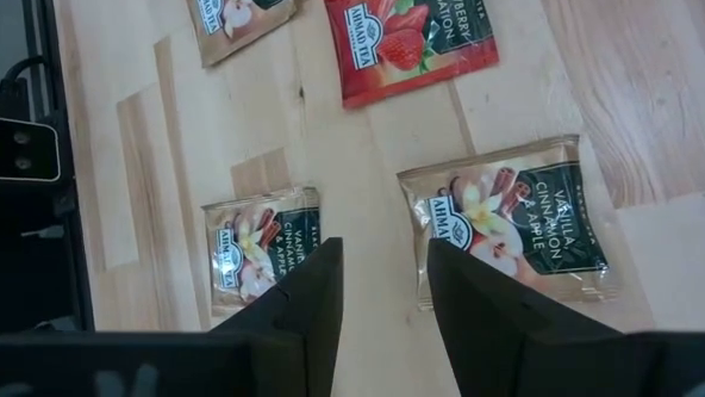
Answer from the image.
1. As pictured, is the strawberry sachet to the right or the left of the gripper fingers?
right
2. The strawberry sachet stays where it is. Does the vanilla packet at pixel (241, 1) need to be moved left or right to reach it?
right
